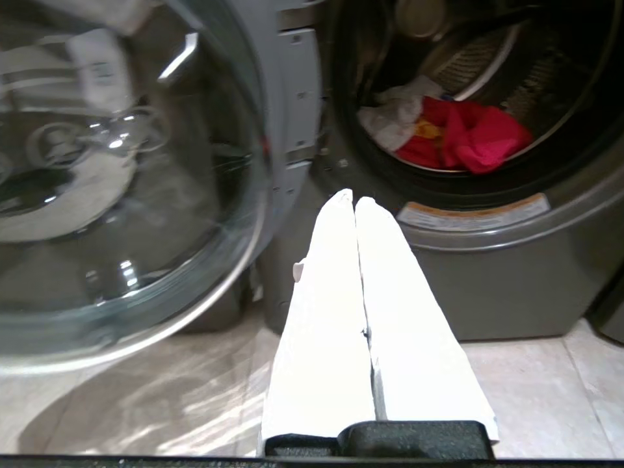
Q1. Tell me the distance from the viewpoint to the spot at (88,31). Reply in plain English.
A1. From where the picture was taken, the spot at (88,31) is about 344 mm away.

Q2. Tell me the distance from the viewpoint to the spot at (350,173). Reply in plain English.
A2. From where the picture was taken, the spot at (350,173) is about 630 mm away.

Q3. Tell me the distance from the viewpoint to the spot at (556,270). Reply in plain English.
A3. From where the picture was taken, the spot at (556,270) is about 733 mm away.

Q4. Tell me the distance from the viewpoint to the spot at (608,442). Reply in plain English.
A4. From where the picture was taken, the spot at (608,442) is about 740 mm away.

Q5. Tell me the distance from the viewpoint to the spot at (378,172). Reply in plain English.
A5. From where the picture was taken, the spot at (378,172) is about 628 mm away.

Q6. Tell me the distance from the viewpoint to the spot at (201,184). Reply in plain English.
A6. From where the picture was taken, the spot at (201,184) is about 472 mm away.

